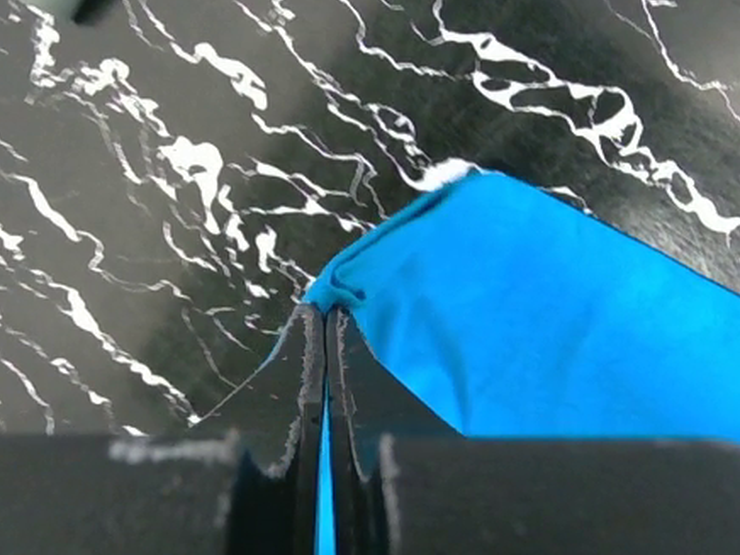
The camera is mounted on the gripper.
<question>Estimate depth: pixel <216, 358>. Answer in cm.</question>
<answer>The camera is 37.6 centimetres from pixel <216, 358>.</answer>
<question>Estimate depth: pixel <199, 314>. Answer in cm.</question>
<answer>The camera is 37.5 centimetres from pixel <199, 314>.</answer>
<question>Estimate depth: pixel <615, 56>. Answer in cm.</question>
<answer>The camera is 29.1 centimetres from pixel <615, 56>.</answer>
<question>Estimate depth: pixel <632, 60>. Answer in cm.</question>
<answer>The camera is 28.9 centimetres from pixel <632, 60>.</answer>
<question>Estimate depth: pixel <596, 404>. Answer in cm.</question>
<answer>The camera is 30.6 centimetres from pixel <596, 404>.</answer>
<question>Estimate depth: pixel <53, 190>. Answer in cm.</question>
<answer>The camera is 39.9 centimetres from pixel <53, 190>.</answer>
